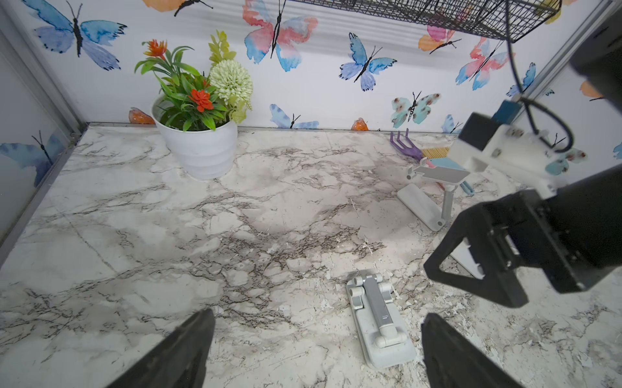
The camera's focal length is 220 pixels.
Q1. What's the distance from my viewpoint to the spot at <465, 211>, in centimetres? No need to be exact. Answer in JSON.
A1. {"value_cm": 16}

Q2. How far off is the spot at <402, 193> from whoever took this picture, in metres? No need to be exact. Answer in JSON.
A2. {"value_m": 0.49}

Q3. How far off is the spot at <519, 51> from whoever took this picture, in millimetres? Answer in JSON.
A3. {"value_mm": 586}

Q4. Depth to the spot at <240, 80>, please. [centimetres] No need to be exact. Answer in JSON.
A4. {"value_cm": 34}

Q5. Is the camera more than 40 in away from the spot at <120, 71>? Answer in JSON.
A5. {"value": false}

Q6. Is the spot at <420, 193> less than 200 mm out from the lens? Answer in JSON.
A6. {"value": false}

